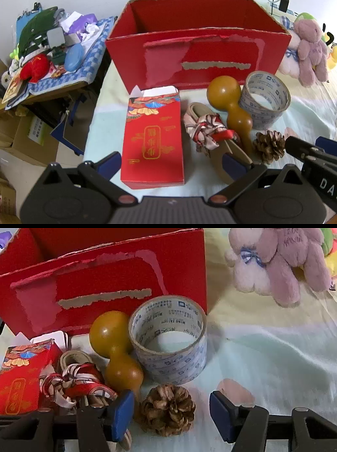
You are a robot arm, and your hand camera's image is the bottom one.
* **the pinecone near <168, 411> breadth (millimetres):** 52
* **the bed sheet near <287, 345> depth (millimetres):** 277
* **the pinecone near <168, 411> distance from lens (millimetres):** 212
